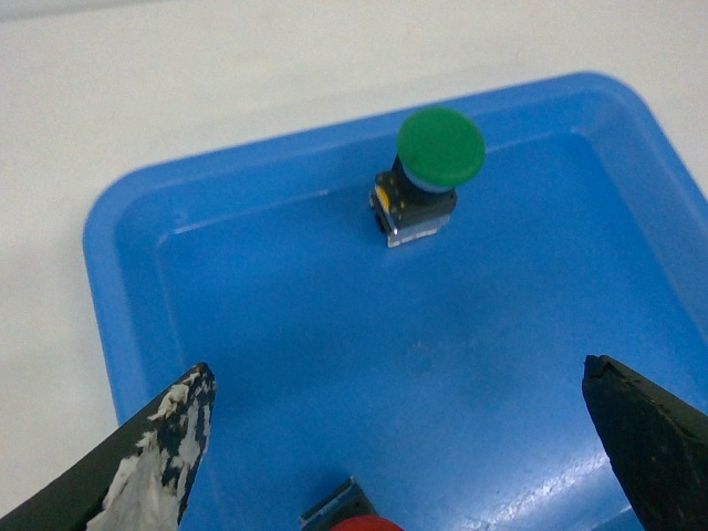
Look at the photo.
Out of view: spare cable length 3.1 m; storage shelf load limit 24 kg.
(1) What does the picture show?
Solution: A blue tray on a pale surface holds a small black part with a round green top and another with a red top, with dark gripper fingers at the lower edges.
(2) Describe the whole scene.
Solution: A shallow blue tray with rounded corners sits on a whitish surface. Near its far edge is a small dark part with a round green top, and a red-topped part is partly cut off at the bottom of the photo. Two dark gripper fingers reach in from the lower left and right, the left one with a worn, whitish patch.
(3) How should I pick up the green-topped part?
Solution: Open the fingers around its dark body, close gently, and lift it straight up clear of the tray wall.
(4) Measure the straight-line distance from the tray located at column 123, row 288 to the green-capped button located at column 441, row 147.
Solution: 15.0 cm
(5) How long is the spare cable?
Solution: 3.1 m
